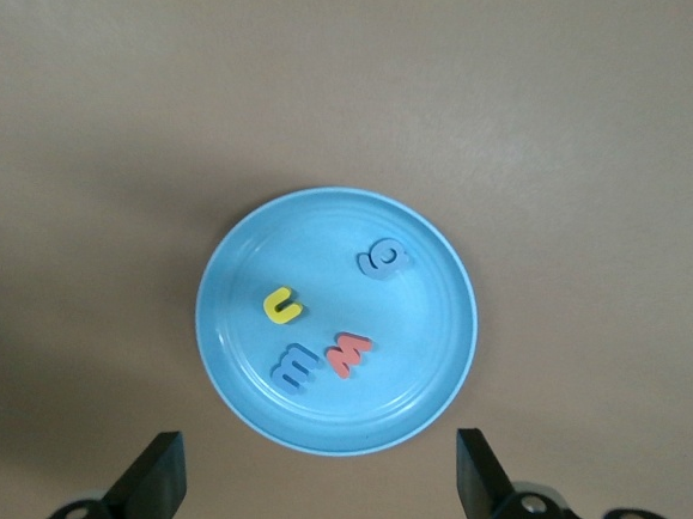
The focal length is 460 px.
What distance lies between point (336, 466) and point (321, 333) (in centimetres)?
11.6

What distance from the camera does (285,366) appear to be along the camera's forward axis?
0.35m

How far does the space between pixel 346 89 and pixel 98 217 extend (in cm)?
20.4

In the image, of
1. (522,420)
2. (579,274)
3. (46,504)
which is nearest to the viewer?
(579,274)

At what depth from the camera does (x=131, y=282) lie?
1.154 ft

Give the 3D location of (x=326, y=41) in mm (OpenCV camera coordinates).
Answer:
(-14, -147, 314)

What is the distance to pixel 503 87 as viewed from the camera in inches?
12.32

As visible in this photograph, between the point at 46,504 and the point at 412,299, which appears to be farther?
the point at 46,504

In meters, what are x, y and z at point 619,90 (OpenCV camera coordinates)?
(0.184, -0.114, 0.309)

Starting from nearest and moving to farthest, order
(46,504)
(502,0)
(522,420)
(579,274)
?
(502,0) < (579,274) < (522,420) < (46,504)

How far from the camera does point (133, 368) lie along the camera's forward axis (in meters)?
0.36

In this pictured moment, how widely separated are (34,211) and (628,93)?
0.43 meters

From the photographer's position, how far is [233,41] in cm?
31.7

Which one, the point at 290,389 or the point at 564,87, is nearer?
the point at 564,87

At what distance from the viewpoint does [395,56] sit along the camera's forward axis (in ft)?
1.03

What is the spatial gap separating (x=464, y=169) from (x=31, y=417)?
1.301ft

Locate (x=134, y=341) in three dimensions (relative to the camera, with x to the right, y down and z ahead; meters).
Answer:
(-0.165, 0.064, 0.360)

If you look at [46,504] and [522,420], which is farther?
[46,504]

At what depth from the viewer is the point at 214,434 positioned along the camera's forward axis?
14.64 inches

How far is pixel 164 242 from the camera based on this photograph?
1.130ft

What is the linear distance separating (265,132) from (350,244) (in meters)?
0.10

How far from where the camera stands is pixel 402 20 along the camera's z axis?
12.16 inches

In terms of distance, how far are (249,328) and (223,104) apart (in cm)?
16.2
